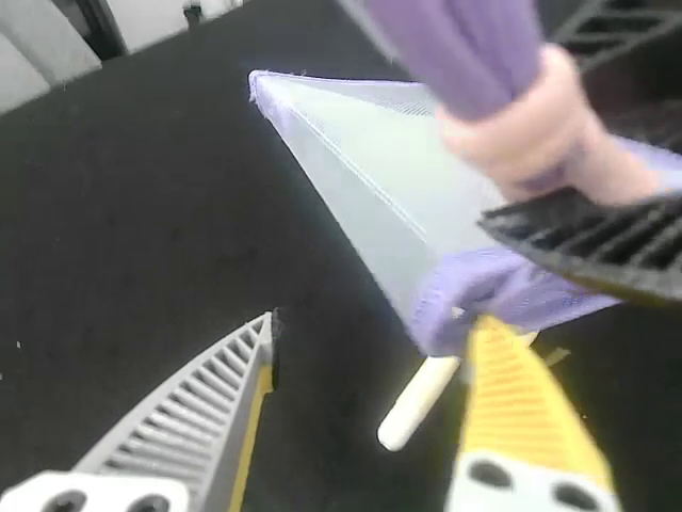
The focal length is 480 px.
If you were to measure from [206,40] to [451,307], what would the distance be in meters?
0.422

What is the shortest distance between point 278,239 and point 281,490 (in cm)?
13.5

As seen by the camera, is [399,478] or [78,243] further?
[78,243]

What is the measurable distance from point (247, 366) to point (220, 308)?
153 millimetres

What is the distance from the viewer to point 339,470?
7.67 inches

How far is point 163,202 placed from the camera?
31.9cm

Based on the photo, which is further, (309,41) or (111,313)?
(309,41)

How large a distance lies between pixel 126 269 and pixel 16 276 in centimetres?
7.2

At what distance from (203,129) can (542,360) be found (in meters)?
0.281

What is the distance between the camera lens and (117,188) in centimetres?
33.6

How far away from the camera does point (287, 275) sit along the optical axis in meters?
0.263

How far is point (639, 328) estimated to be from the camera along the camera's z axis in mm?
213

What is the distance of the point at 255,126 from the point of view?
359 millimetres

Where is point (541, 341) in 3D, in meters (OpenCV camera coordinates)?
(0.094, 0.041, 0.215)

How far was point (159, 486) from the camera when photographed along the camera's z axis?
0.233ft

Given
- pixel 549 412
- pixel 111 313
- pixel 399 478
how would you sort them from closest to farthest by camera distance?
pixel 549 412, pixel 399 478, pixel 111 313

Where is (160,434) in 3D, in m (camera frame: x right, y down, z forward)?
(-0.030, 0.032, 0.086)

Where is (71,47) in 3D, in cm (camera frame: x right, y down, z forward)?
(-25.7, -20.2, 48.5)

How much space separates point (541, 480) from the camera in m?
0.073

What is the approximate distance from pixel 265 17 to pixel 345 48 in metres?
0.112

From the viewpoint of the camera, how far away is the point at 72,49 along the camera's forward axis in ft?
1.598

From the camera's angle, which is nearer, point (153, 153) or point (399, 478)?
point (399, 478)

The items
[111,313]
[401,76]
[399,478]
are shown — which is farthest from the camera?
[401,76]
